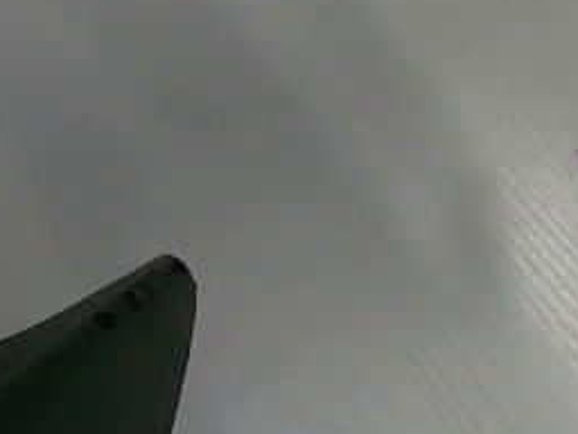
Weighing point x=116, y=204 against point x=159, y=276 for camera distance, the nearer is point x=159, y=276.
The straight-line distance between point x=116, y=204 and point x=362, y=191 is 90 mm.
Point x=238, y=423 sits 346 mm from the camera.
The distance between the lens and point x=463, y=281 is 333 mm.
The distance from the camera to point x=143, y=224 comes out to 346 mm.
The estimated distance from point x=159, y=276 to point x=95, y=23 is 224 mm.
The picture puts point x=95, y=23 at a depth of 344 mm.
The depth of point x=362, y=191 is 335 mm.
